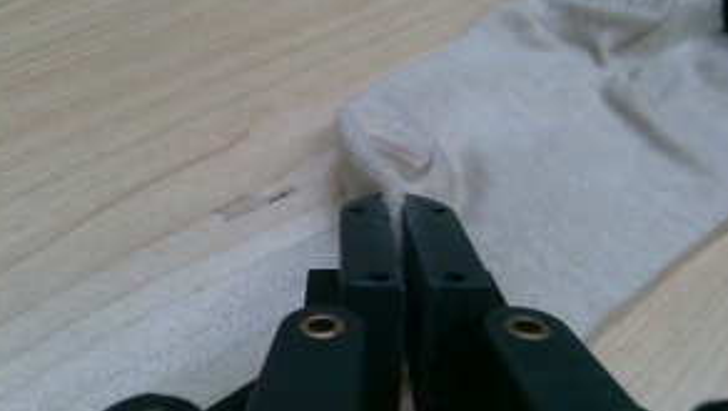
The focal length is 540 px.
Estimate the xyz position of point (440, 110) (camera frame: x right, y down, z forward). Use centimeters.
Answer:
(1.8, -2.3, 13.4)

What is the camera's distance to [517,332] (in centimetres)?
7.1

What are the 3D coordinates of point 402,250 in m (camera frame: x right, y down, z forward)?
(0.007, 0.008, 0.097)

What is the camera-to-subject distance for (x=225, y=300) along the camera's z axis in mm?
112

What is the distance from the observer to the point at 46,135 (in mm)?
130

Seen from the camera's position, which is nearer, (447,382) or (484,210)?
(447,382)

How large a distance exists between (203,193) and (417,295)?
0.07 metres

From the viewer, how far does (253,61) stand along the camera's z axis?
0.495 ft

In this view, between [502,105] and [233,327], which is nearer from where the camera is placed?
[233,327]

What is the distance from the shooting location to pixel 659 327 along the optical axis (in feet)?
0.39

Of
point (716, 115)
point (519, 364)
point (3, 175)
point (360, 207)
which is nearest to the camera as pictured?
point (519, 364)

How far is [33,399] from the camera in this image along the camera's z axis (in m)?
0.10

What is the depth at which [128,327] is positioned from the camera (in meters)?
0.11

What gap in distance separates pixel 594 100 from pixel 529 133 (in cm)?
2.8

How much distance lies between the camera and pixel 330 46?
0.516 feet

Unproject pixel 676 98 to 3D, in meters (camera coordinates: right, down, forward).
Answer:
(0.083, -0.029, 0.148)

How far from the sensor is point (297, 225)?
12.4 cm

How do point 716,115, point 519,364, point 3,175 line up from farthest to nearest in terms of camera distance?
1. point 716,115
2. point 3,175
3. point 519,364

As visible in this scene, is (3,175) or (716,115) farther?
(716,115)

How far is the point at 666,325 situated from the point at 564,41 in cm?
8.6

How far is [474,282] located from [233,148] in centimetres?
7.9

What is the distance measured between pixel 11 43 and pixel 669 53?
0.618 feet

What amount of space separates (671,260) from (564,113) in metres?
0.04
